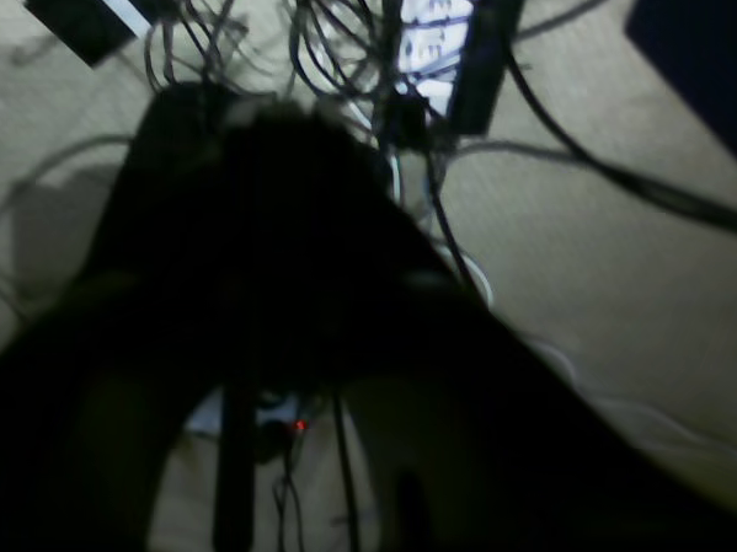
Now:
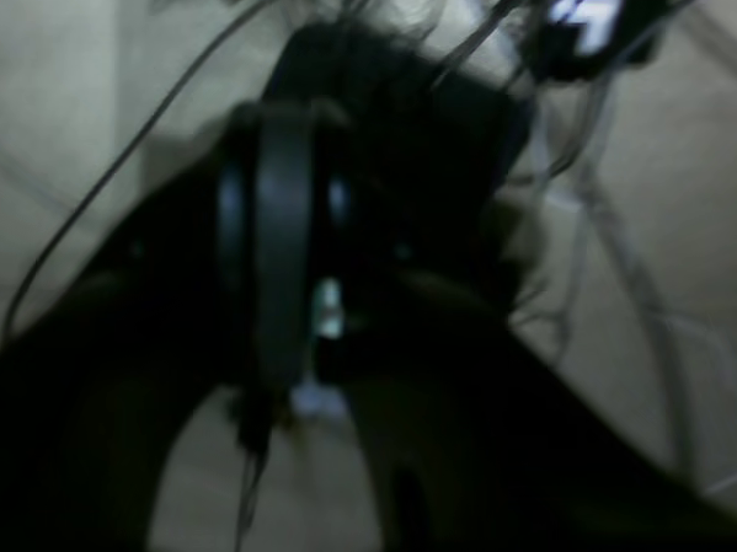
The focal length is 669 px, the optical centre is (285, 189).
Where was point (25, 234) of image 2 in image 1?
out of view
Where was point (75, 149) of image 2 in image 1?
out of view
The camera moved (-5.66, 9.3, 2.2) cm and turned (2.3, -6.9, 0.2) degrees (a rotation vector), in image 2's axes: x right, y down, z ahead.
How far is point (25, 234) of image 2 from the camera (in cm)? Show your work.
Same point in image 1: out of view, so can't triangulate
Depth ~ 89.4 cm
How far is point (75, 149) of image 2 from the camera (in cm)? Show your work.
Same point in image 1: out of view, so can't triangulate
Depth ~ 80.5 cm
